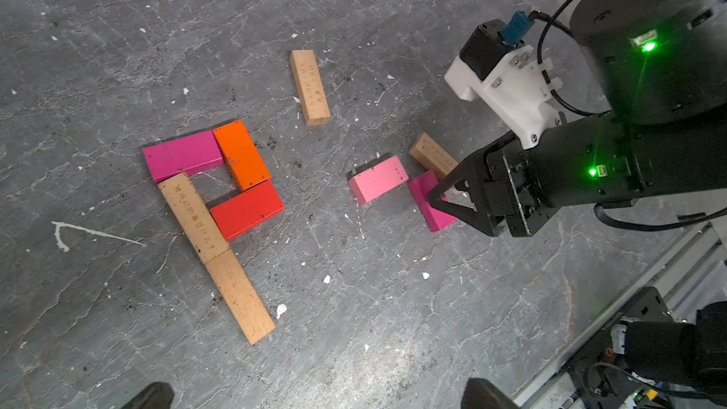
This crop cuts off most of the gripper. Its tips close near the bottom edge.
To point right at the orange block @ (241, 155), I need to shift 2.8 inches left and 0.6 inches up.
The light pink block @ (376, 180) lies roughly 10.0 inches from the fingertips.
To be in line with the magenta block @ (422, 184), the fingertips should slide 4.5 inches right.
The fingertips would draw level with the orange block @ (241, 155) after a forward move of 8.7 inches.
